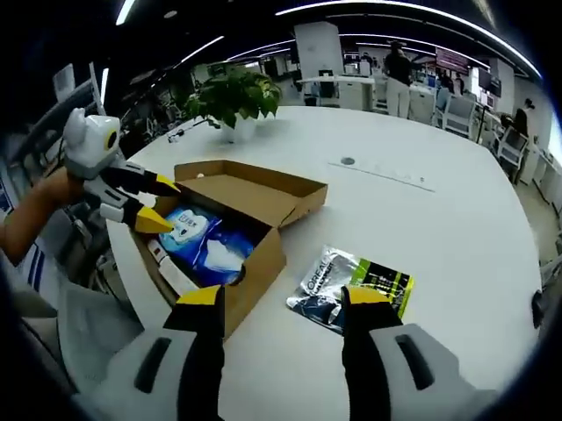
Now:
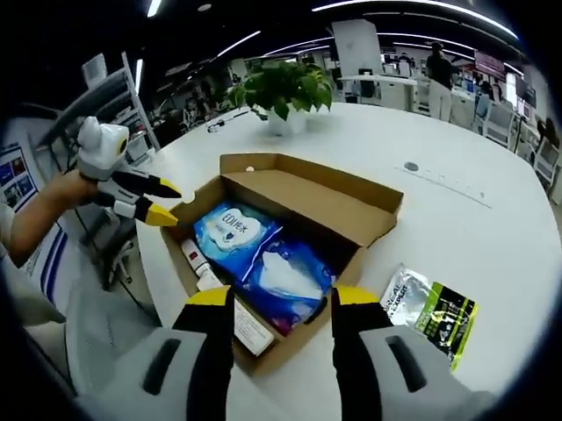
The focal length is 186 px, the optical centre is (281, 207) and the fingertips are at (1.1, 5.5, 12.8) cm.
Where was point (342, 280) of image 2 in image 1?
[259, 253]
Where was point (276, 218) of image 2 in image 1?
[217, 214]
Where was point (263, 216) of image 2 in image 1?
[209, 213]
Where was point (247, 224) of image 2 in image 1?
[196, 220]
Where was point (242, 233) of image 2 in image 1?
[193, 228]
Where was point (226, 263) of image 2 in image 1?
[181, 253]
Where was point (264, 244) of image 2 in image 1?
[208, 234]
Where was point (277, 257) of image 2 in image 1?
[218, 243]
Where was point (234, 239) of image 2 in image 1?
[187, 233]
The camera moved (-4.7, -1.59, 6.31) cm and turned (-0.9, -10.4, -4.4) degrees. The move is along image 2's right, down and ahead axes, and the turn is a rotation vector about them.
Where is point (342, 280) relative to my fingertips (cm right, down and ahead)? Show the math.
Match in image 1: (259, 253)
Lens distortion: too large to triangulate
Depth by eye ≈ 15.1 cm
Right of the camera ≈ 5.5 cm
Down from the camera ≈ 6.6 cm
From the fingertips = (right, down, depth) − fingertips = (5.5, 6.6, 15.1) − (1.1, 5.5, 12.8) = (4.4, 1.1, 2.3) cm
Between the fingers? no
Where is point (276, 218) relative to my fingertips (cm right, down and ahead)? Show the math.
Match in image 1: (217, 214)
Lens distortion: too large to triangulate
Depth by eye ≈ 26.4 cm
Right of the camera = (x − centre x) × depth / focal length = (276 − 281) × 26.4 / 186 = -0.7 cm
Down from the camera = (y − centre y) × depth / focal length = (218 − 207) × 26.4 / 186 = 1.6 cm
From the fingertips = (right, down, depth) − fingertips = (-0.7, 1.6, 26.4) − (1.1, 5.5, 12.8) = (-1.8, -3.9, 13.6) cm
Between the fingers? no
